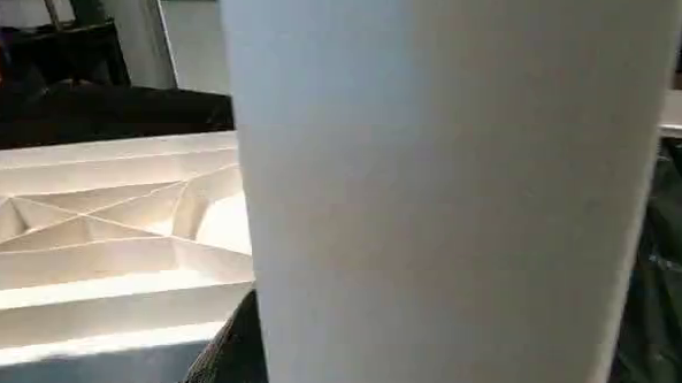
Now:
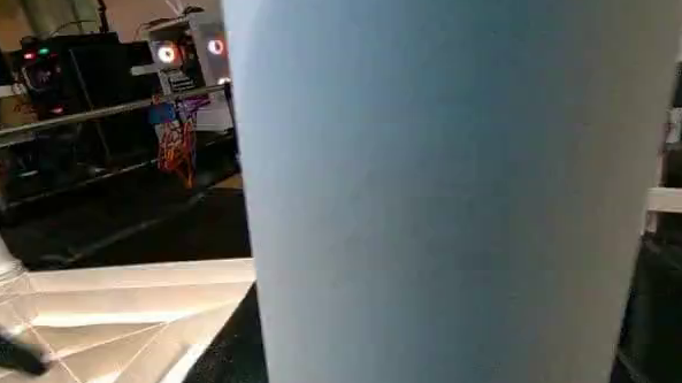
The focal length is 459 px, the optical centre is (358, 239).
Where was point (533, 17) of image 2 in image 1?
out of view
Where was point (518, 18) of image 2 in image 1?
out of view
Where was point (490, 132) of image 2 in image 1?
out of view
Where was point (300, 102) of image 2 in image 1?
out of view
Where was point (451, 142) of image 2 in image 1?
out of view
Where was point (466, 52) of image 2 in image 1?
out of view
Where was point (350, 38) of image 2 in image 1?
out of view
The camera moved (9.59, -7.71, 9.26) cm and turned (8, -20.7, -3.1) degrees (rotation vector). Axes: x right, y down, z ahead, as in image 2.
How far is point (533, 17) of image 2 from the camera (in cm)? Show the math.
Same point in image 1: out of view, so can't triangulate
Depth by eye: about 4.0 cm
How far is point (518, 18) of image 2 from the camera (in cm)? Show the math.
Same point in image 1: out of view, so can't triangulate
Depth by eye: about 4.0 cm
